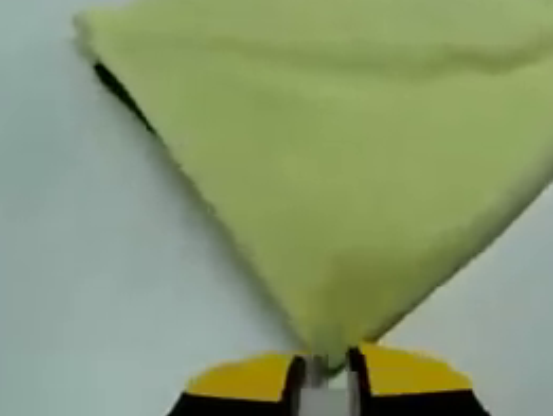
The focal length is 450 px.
Q1. Distance between the spot at pixel <75, 291> and the spot at pixel <295, 126> please
I need it in millimetres.
A1. 106 millimetres

Q2. Depth to the spot at pixel <295, 126>, please. I need it in millimetres.
A2. 179 millimetres

Q3. What's the spatial distance between the spot at pixel <371, 393> and the spot at pixel <551, 414> (millimetres)?
A3. 80 millimetres

Q4. Estimate the true distance between the spot at pixel <195, 289> and the spot at pixel <280, 147>. I need it in millimetres.
A4. 65 millimetres

Q5. For this photo, is the spot at pixel <75, 291> or the spot at pixel <403, 122> closer to the camera?
A5. the spot at pixel <75, 291>

